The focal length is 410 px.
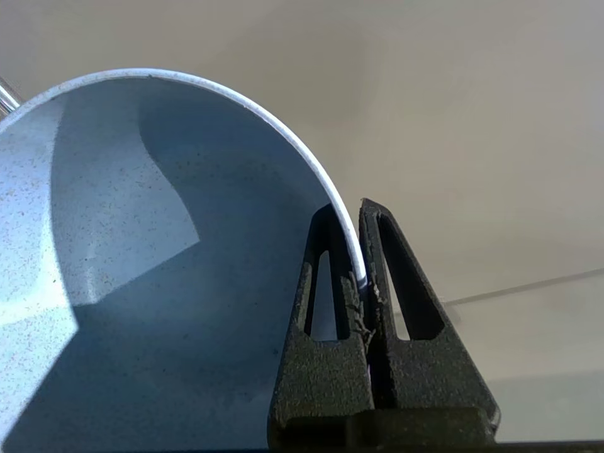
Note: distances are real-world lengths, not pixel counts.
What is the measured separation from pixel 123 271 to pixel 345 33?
15.2cm

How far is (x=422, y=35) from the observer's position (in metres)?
0.196

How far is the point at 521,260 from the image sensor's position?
27.1 centimetres

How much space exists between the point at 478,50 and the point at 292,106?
102mm

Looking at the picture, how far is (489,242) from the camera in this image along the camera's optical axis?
26.8 cm

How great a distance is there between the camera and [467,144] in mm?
227

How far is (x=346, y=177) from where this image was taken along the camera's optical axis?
263 mm

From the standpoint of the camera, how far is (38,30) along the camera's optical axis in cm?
24.6

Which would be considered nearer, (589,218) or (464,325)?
(589,218)

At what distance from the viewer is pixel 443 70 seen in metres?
0.205

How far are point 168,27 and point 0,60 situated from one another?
12.4 centimetres

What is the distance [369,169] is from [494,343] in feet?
0.650

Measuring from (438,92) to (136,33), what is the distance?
0.554 ft

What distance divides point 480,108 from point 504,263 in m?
0.119

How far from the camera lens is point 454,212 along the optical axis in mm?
260

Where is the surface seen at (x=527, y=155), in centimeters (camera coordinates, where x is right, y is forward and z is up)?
(12.6, 22.2, 4.0)

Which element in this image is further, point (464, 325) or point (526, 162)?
point (464, 325)

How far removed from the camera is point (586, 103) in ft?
0.646

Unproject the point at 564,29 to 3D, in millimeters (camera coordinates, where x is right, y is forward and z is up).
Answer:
(119, 179, 89)

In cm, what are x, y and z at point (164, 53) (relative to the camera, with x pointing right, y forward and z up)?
(-7.8, 23.6, 9.8)
